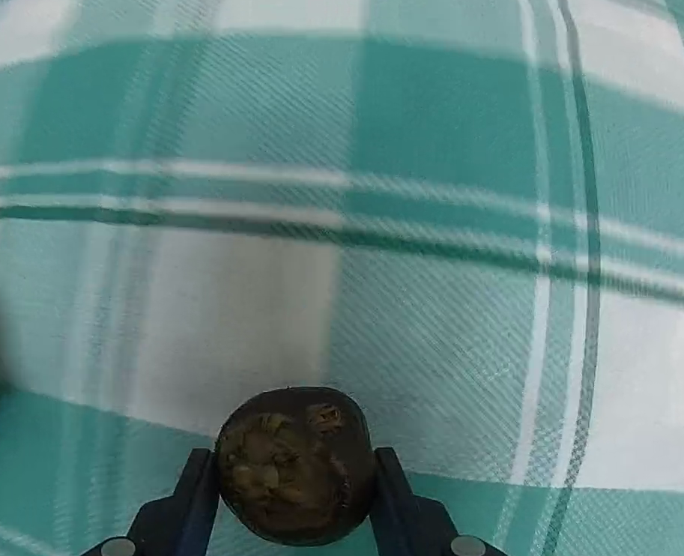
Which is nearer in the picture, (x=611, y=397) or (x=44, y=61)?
(x=611, y=397)

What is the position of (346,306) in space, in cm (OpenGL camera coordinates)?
(0.2, -1.0, -16.4)

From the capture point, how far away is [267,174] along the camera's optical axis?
6.91 inches

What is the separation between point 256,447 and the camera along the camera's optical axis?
100 millimetres

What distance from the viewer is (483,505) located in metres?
0.146

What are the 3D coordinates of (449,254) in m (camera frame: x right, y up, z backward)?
(0.039, 0.009, -0.166)

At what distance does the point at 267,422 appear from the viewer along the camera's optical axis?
0.104m

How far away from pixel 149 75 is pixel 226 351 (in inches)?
5.33

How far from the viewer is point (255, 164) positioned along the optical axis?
0.579 feet

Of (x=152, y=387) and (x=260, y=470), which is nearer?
(x=260, y=470)

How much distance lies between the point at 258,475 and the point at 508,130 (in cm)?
15.8

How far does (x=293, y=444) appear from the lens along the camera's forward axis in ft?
0.326

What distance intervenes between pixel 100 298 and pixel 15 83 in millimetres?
153

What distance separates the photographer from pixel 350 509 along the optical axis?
9.8cm

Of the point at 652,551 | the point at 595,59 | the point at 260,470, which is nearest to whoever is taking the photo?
the point at 260,470

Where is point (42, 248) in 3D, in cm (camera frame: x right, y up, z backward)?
(-13.2, 1.8, -17.5)

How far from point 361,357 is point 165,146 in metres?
0.119

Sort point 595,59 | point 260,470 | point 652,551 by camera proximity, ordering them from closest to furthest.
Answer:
1. point 260,470
2. point 652,551
3. point 595,59

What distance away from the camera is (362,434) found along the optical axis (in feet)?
0.358

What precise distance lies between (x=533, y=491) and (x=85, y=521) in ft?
0.590

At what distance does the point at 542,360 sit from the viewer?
0.156 metres

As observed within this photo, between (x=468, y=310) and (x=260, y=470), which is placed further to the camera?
(x=468, y=310)

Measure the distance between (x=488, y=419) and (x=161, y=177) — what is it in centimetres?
15.8
